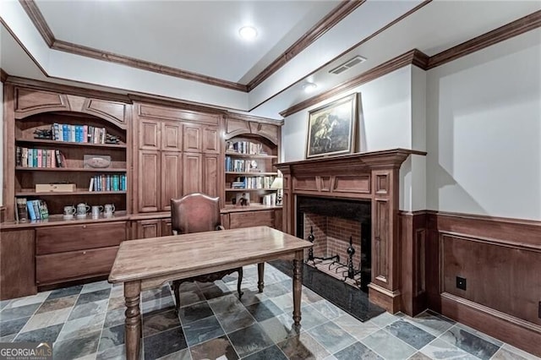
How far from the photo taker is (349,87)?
2.94 metres

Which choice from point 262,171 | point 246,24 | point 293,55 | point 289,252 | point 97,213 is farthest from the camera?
point 262,171

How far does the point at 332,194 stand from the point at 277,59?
6.03 ft

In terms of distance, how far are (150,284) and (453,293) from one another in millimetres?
2591

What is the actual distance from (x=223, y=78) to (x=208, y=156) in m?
1.24

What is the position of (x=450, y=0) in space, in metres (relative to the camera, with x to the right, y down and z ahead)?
(1.24, -1.24, 1.67)

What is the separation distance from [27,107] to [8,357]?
2.65 m

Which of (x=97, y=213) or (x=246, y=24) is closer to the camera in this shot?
(x=246, y=24)

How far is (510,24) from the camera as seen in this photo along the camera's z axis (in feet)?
6.14

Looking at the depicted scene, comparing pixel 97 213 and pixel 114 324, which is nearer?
pixel 114 324

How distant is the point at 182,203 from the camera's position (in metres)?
2.96

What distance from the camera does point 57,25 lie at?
241 cm

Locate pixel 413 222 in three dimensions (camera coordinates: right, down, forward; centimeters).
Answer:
(137, 41, 231)

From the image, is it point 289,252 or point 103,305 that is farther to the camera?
point 103,305

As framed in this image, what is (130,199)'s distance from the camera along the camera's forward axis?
3.38 metres

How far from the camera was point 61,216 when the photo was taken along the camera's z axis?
3219mm

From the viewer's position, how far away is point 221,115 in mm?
4066

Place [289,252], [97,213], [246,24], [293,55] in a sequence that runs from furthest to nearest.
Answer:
[97,213]
[293,55]
[246,24]
[289,252]

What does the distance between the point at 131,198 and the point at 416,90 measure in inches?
146

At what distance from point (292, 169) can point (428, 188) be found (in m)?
1.81

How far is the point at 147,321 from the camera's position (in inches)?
87.2

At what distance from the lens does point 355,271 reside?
3064mm

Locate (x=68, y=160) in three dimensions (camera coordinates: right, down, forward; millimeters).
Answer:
(-2779, -274, 3330)
